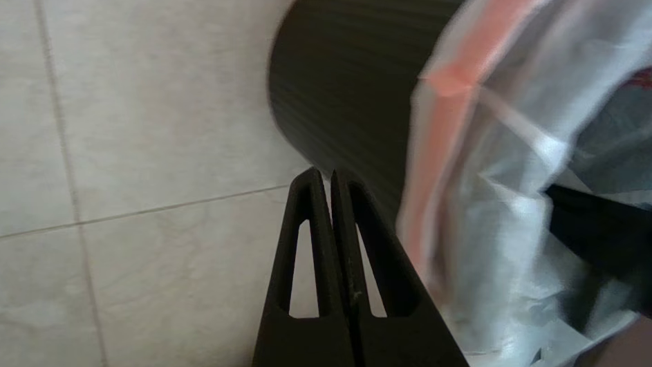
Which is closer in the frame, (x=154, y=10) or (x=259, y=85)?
(x=154, y=10)

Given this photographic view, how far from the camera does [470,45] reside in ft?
0.594

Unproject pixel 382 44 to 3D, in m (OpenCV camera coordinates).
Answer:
(0.032, -0.082, 0.274)

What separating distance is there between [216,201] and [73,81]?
6.48 inches

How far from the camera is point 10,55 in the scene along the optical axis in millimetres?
291

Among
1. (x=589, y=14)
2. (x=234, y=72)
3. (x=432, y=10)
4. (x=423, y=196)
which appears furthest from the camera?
(x=234, y=72)

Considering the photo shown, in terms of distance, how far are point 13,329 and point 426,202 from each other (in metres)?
0.384

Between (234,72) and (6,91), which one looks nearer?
(6,91)

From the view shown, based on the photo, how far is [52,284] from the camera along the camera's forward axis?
1.232ft

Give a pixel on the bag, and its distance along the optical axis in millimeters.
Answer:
(507, 154), 177 millimeters

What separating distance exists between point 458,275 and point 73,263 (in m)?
0.332

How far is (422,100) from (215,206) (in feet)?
0.925

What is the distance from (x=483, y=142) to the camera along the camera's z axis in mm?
182

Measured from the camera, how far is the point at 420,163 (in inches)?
8.07

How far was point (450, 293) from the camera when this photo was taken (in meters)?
0.215

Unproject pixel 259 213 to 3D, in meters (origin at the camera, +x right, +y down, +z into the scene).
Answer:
(-0.070, 0.032, 0.467)

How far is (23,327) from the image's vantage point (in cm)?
37.7

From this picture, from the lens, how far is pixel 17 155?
1.043ft
